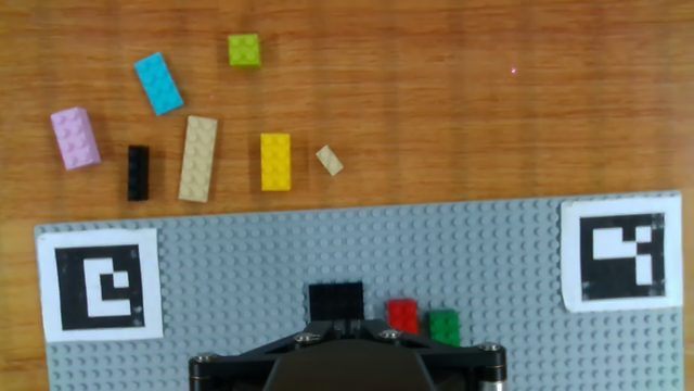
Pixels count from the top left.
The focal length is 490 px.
- What is the distance between the camera and the black brick located at <335, 301>?
- 28.6 centimeters
- What's the z-distance of the grey baseplate located at <271, 261> from the camera?
- 29.0 centimeters
- At what distance from the camera does pixel <272, 179> appear?
- 27.9 centimeters
- Is the camera more than 70 centimeters away from pixel <97, 252>? Write 1 for yes and 0 for no.
- 0
- How much distance separates the camera from pixel <84, 287>?
- 29.1 centimeters
